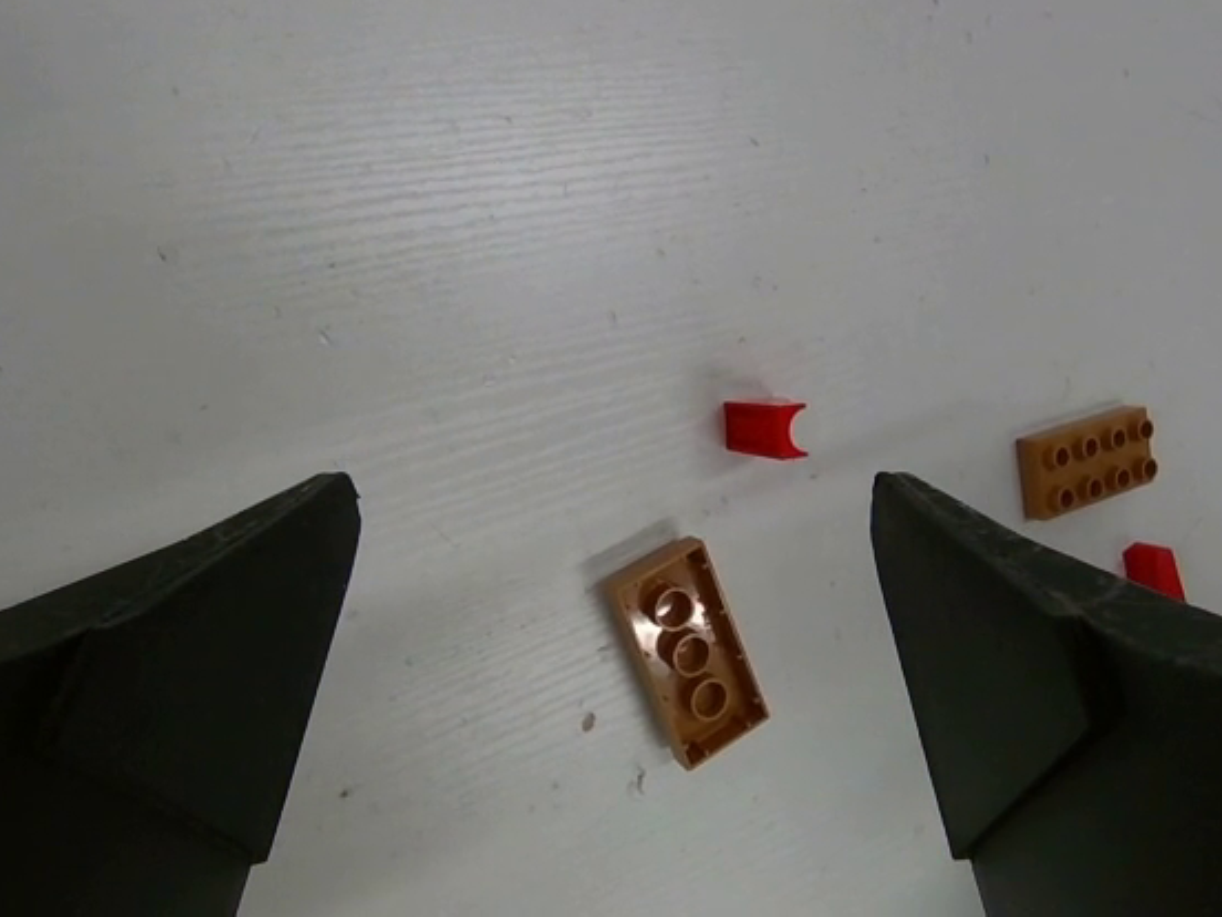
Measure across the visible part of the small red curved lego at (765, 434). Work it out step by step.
Physical size ≈ 1.7 cm
Edge pixels: (765, 402), (765, 457)
Size in pixels = 457 − 402 = 55 px
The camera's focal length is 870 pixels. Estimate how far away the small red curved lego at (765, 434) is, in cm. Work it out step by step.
Depth = focal length × physical size ÷ size in pixels = 870 × 1.7 ÷ 55 = 26.9 cm
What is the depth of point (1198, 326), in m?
0.373
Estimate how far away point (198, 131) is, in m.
0.213
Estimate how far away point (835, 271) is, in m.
0.293
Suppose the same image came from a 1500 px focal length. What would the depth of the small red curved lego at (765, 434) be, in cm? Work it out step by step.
Depth = focal length × physical size ÷ size in pixels = 1500 × 1.7 ÷ 55 = 46.4 cm
